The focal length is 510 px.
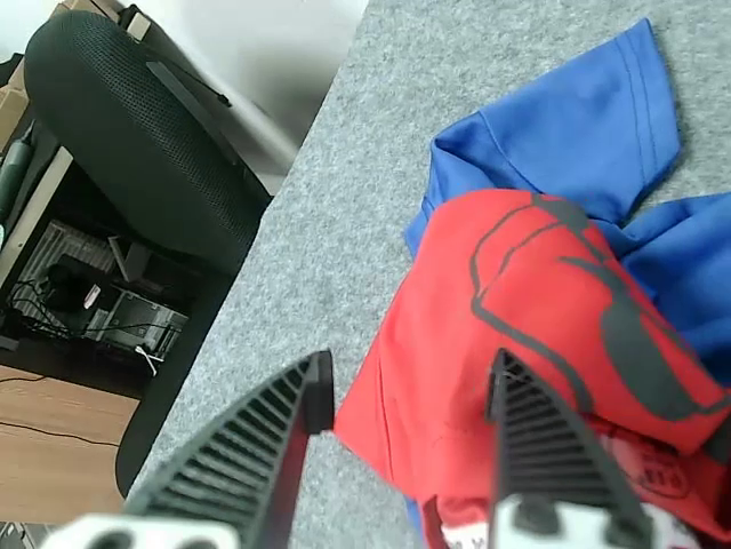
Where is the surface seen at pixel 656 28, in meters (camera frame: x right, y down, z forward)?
(0.154, -0.130, 0.272)

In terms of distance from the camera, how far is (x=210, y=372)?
372 mm

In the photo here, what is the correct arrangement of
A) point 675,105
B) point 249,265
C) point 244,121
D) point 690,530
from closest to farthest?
point 690,530
point 675,105
point 249,265
point 244,121

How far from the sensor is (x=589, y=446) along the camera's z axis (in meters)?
0.090

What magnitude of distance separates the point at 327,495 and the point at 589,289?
190 millimetres

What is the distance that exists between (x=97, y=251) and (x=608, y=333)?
188.8 cm

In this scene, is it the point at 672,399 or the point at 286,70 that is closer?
the point at 672,399

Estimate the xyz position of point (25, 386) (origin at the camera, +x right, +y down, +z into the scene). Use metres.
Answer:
(-0.734, 0.240, 1.121)

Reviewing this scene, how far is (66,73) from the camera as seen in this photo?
0.505 m

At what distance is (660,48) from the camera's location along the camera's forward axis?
26.6cm

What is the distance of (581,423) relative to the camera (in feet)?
0.315

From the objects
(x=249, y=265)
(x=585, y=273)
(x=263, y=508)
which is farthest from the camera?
(x=249, y=265)

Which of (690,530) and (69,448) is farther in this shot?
(69,448)

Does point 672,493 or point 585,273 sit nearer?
point 672,493

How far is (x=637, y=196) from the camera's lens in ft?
0.768

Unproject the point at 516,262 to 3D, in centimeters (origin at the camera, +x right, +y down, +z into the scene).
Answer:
(5.0, -0.4, 16.9)

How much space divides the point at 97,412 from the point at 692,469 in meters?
1.365

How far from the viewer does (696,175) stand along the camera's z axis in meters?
0.232

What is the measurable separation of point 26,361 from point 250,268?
3.378ft

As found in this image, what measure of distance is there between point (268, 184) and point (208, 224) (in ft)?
2.770

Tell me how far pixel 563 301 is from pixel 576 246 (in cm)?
3.1

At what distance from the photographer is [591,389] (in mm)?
134

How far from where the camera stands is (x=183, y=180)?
52.1 cm
